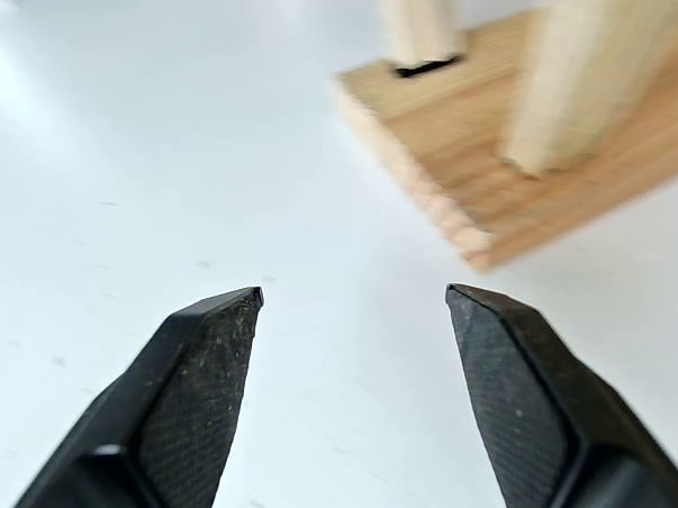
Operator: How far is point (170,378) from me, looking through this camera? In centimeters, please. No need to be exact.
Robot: Around 6cm
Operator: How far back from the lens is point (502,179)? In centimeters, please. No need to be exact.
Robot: Around 17cm
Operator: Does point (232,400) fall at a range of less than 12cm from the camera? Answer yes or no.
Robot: Yes
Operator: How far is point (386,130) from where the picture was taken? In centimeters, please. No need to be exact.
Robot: Around 20cm
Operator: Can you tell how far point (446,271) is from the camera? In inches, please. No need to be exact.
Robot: Around 6in
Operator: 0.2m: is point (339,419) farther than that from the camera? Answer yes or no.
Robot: No
